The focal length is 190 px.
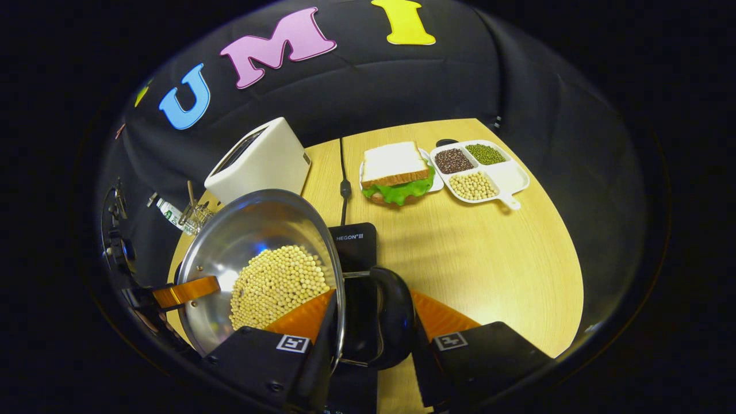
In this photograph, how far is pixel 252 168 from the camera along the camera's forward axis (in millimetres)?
238

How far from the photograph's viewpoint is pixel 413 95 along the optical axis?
1.627 ft

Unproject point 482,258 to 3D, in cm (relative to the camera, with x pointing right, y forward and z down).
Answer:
(14.2, 19.1, 6.6)

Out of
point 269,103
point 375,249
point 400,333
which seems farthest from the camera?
point 269,103

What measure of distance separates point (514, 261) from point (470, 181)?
0.507ft

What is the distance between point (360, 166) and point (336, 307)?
0.31 metres

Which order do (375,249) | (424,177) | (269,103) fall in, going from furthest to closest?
(269,103) → (424,177) → (375,249)

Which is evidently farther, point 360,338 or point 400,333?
point 360,338

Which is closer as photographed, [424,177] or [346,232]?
[346,232]

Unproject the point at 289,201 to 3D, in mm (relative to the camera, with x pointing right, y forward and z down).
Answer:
(-77, 168, -11)

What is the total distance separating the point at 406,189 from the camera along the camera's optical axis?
257 millimetres

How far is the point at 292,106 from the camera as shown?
19.36 inches

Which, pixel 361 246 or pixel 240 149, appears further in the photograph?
pixel 240 149

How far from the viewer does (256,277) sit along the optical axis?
0.20 m

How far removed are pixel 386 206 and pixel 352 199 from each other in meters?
0.07

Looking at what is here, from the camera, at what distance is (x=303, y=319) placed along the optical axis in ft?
0.28

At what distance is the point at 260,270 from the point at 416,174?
263 millimetres

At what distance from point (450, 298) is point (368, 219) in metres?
0.17

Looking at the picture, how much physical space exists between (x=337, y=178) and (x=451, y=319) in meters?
0.35

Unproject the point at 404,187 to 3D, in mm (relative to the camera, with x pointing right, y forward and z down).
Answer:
(51, 259, -39)

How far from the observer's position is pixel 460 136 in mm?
358

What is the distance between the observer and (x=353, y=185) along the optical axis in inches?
13.52

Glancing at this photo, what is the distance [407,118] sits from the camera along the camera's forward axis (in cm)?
57.3
